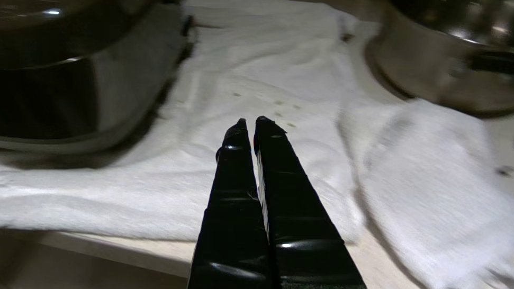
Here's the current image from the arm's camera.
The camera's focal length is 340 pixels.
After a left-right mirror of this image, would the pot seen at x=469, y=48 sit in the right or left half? left
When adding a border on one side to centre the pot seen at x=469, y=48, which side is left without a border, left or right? left
